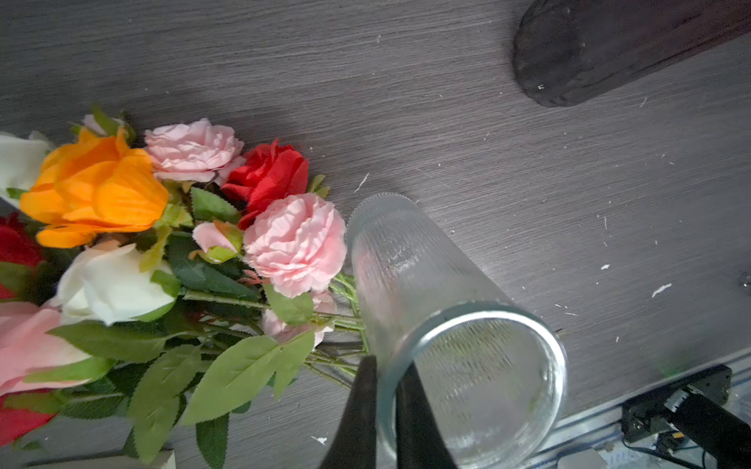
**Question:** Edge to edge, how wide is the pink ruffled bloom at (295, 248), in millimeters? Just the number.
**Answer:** 69

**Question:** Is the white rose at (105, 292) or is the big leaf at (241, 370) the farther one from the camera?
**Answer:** big leaf

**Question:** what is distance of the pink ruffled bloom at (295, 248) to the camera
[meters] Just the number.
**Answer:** 0.186

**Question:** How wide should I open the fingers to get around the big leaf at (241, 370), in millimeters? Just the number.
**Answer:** 41

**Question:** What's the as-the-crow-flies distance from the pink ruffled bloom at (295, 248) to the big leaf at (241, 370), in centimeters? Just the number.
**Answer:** 10.3

